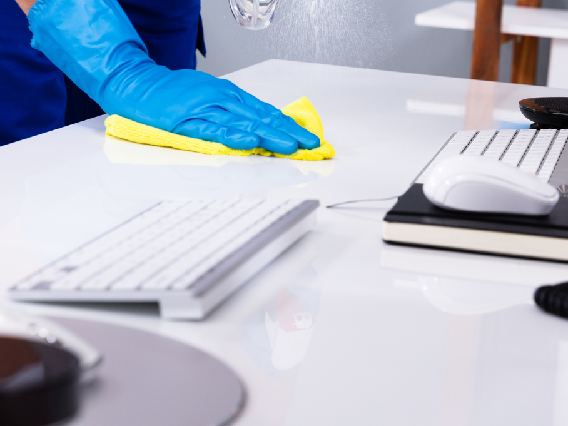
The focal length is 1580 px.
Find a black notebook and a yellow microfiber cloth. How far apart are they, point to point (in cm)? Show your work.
Black notebook: pixel (535, 231), depth: about 106.3 cm
Yellow microfiber cloth: pixel (207, 146), depth: about 134.2 cm
Difference across the image: about 23.4 cm
Depth difference = 134.2 - 106.3 = 27.9 cm
Total distance = sqrt(difference across the image^2 + depth difference^2) = sqrt(23.4^2 + 27.9^2) = 36.4 cm
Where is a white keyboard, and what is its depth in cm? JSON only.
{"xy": [173, 256], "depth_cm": 99.2}
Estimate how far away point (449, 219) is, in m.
1.081
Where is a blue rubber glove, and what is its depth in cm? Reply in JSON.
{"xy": [144, 82], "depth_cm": 138.8}
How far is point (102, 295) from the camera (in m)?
0.949
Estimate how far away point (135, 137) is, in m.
1.381
